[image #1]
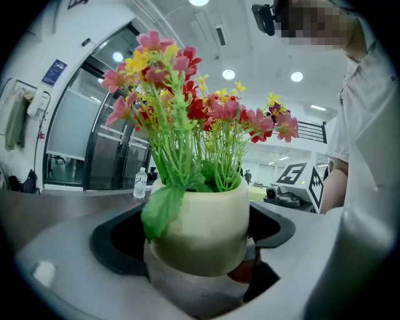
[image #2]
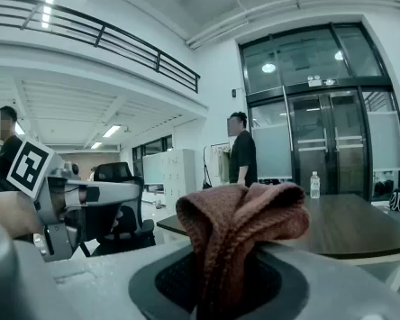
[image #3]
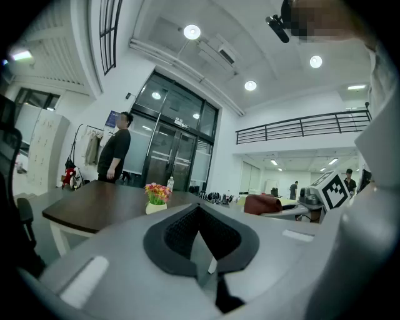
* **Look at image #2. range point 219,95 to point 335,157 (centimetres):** 297
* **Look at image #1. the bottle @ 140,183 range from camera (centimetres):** 52
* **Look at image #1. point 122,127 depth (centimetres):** 187
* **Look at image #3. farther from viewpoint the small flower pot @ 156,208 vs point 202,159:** point 202,159
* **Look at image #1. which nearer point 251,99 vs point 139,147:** point 139,147
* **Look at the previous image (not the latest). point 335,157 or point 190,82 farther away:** point 190,82
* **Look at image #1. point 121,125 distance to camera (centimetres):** 184
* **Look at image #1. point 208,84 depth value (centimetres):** 403
